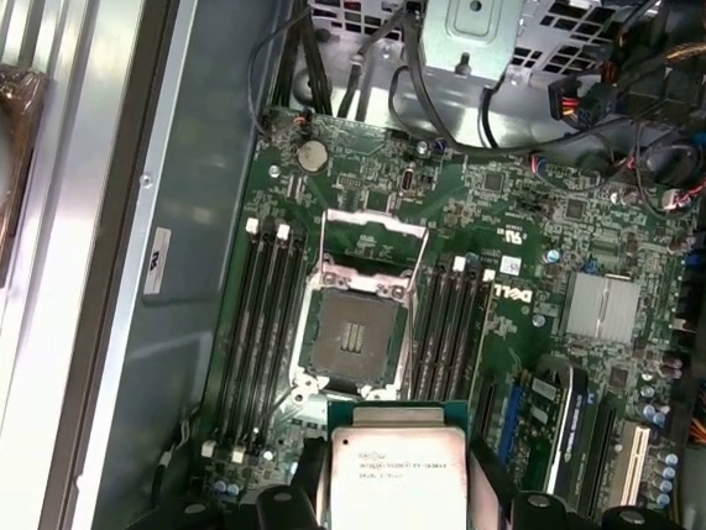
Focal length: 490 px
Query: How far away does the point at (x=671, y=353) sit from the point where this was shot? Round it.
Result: 13 in.
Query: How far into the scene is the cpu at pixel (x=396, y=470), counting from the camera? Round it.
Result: 6 in.
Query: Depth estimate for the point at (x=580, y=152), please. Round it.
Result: 13 in.
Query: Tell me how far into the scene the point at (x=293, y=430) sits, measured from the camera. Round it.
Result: 13 in.
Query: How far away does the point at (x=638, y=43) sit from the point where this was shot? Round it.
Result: 10 in.
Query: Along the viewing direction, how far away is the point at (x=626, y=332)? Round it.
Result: 12 in.
